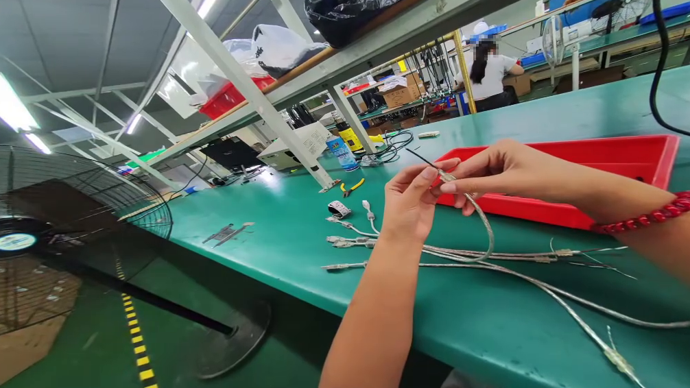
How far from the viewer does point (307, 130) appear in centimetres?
145.5

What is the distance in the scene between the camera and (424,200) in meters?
0.25

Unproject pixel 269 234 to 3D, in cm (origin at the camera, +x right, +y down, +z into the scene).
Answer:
(-20.9, 15.6, 66.7)

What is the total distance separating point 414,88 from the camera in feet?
9.37

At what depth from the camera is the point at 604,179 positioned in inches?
5.02

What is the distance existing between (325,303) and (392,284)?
181 millimetres

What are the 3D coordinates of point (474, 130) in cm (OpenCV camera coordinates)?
(76.1, -49.9, 114.4)

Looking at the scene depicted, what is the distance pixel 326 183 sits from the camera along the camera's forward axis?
0.82m

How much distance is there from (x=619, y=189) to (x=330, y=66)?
1.825 ft

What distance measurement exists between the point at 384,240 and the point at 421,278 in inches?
5.14

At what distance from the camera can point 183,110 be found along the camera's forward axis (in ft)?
5.09

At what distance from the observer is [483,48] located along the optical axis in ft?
5.92

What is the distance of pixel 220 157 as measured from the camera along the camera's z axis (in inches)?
86.32

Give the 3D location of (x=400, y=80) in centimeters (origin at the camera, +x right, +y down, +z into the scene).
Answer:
(74.9, -201.7, 277.0)

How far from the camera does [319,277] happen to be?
0.41m
